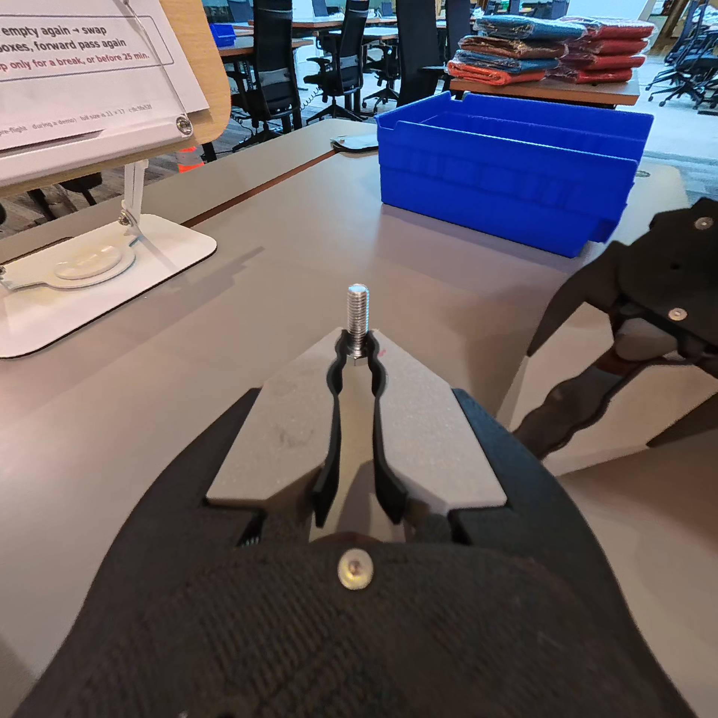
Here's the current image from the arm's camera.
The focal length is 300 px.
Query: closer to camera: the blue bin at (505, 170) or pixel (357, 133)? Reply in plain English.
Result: Out of the blue bin at (505, 170) and pixel (357, 133), closest to the camera is the blue bin at (505, 170).
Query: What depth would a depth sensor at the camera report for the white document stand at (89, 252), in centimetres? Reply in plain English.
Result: The range from the camera to the white document stand at (89, 252) is 33.6 centimetres.
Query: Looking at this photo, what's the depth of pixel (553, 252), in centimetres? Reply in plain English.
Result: The camera's distance to pixel (553, 252) comes out to 35.5 centimetres.
